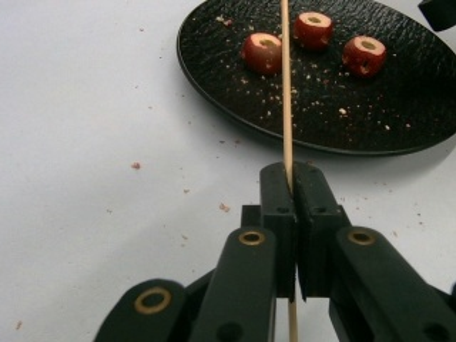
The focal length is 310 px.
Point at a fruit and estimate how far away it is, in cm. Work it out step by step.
Location: (364, 53)
Endpoints: (343, 51), (383, 61)
Size in the image = sqrt((383 - 343)^2 + (61 - 51)^2) = 41 px
Physical size ≈ 2.9 cm
Distance = focal length * physical size / size in the image = 310 * 2.9 / 41 = 21.9 cm
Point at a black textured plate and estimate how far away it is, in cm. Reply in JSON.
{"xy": [391, 114], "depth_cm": 19.9}
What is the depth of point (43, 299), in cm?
12.3
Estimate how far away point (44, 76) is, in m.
0.205
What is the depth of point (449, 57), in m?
0.235
